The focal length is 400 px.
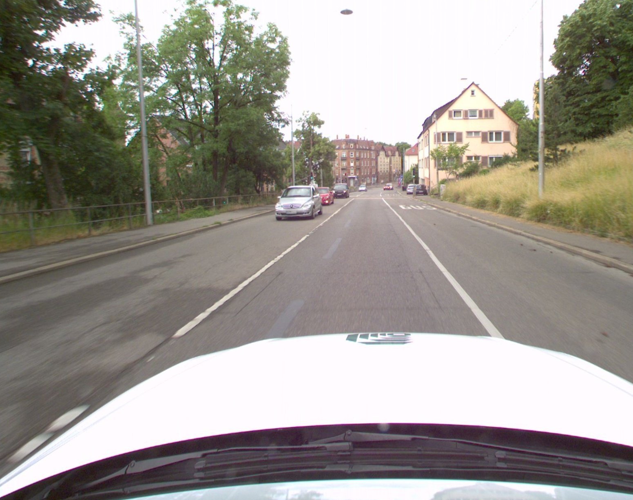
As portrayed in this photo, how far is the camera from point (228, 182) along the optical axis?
34478 millimetres

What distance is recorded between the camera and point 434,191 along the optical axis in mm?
41028

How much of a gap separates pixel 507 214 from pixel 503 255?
9602 mm

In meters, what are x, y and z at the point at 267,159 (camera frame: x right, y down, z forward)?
(-4.32, -8.31, 36.74)

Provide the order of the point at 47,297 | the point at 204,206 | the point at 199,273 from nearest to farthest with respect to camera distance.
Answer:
the point at 47,297
the point at 199,273
the point at 204,206

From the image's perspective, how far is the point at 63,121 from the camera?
13027 millimetres

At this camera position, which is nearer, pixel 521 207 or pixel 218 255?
pixel 218 255

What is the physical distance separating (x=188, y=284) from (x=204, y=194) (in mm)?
17429

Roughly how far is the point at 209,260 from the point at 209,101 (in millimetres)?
22633

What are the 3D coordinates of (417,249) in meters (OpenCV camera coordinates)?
(2.35, 0.00, 8.98)

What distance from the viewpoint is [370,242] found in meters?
10.4

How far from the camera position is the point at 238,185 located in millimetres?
38876

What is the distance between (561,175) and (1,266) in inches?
692

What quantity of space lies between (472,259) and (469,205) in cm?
1780

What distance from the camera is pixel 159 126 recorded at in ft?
95.3

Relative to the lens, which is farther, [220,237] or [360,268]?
[220,237]

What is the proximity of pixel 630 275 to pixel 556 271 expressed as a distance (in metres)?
1.16

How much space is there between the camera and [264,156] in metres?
35.7

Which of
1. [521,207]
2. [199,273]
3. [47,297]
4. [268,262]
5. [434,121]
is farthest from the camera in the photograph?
[434,121]

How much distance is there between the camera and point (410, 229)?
1279 centimetres

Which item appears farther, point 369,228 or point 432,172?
point 432,172

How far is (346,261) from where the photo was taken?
8126mm

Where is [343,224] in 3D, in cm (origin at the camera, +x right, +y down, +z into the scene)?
(113, -97, 1527)
